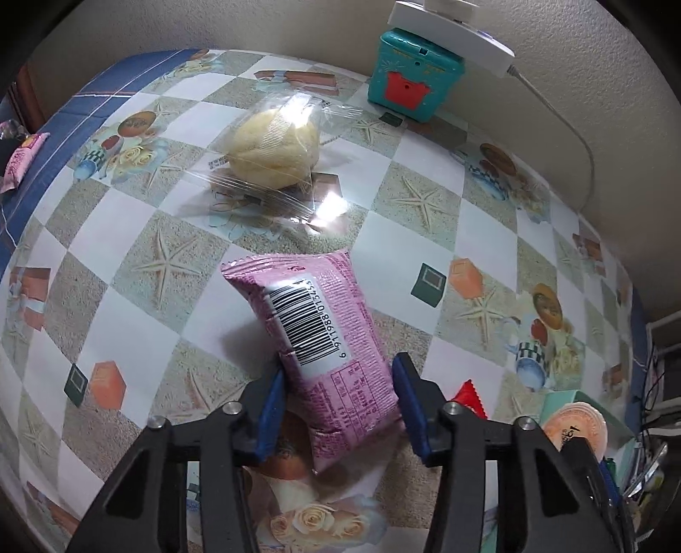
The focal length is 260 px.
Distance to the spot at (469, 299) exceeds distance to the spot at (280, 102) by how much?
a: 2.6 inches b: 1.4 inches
b
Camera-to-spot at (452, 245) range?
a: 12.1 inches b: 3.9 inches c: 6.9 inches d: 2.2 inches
c
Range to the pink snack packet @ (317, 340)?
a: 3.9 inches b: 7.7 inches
a
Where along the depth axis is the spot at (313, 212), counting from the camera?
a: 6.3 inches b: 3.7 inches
a
